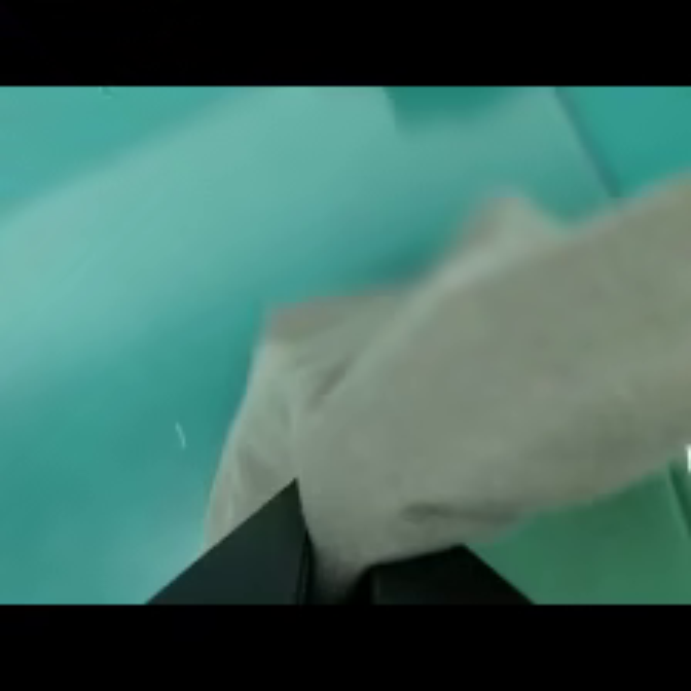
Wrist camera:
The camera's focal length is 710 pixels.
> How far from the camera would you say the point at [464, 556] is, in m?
0.122m
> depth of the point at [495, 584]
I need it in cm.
11.6cm
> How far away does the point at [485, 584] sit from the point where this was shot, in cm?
11.3cm
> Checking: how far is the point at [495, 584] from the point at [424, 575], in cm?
1.4cm
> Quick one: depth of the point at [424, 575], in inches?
4.9in
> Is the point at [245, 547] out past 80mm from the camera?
Yes
